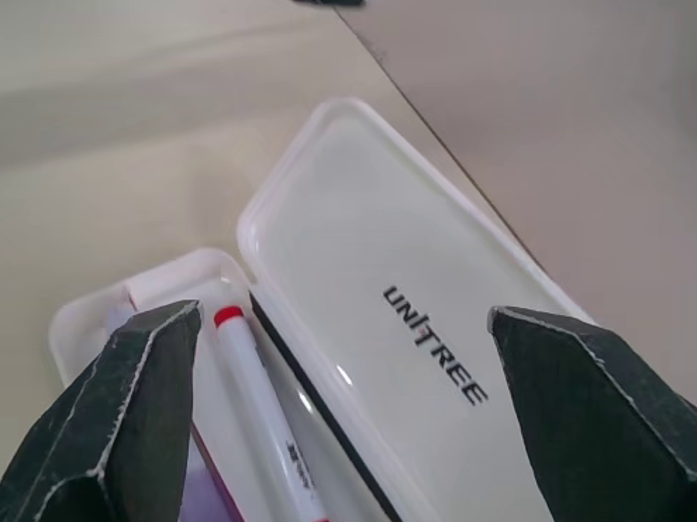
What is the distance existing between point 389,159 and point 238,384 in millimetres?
110

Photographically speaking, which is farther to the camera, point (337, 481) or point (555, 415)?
point (337, 481)

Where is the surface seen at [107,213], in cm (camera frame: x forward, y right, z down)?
(28.0, -12.5, -2.5)

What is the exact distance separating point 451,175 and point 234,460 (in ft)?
0.658

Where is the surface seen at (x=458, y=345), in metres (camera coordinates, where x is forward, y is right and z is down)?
(0.193, 0.037, 0.029)

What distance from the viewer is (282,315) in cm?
24.2

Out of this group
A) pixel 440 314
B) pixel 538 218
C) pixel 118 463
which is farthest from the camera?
pixel 538 218

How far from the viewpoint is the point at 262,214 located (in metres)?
0.252

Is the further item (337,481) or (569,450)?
(337,481)

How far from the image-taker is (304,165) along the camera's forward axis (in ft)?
0.759

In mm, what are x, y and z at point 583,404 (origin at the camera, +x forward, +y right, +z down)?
(76, 31, 19)

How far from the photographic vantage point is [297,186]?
0.235m

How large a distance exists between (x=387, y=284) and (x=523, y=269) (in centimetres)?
4.8

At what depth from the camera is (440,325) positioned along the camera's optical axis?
0.647ft

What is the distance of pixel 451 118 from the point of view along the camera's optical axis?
1.181ft

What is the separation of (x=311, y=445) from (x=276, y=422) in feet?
0.057

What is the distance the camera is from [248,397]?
22.5 centimetres

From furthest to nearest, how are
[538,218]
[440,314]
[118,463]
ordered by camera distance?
[538,218] → [440,314] → [118,463]

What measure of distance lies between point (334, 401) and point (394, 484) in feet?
0.127

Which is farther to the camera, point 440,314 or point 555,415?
point 440,314

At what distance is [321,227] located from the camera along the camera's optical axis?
9.00 inches

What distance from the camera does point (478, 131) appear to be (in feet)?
1.167
